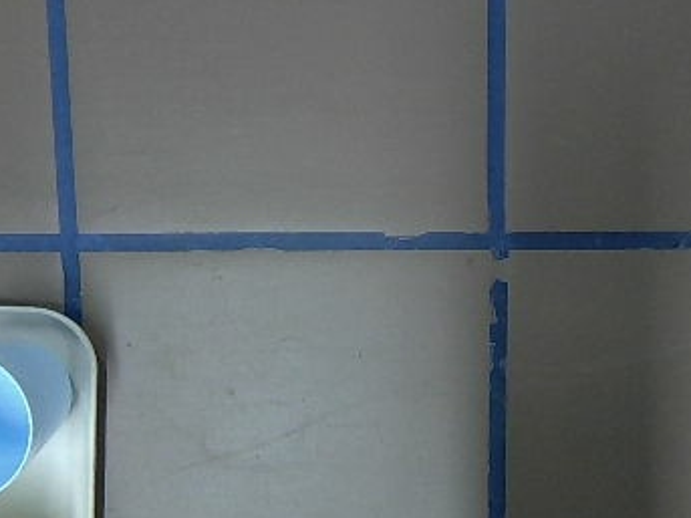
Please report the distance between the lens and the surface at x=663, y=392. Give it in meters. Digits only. 0.518
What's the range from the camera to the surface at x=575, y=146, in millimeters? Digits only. 511
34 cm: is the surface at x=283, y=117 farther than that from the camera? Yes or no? Yes
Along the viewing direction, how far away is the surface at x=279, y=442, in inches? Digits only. 21.0
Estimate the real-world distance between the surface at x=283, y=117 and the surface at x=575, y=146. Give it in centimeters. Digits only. 16.1
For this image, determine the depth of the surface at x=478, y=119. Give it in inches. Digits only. 20.2
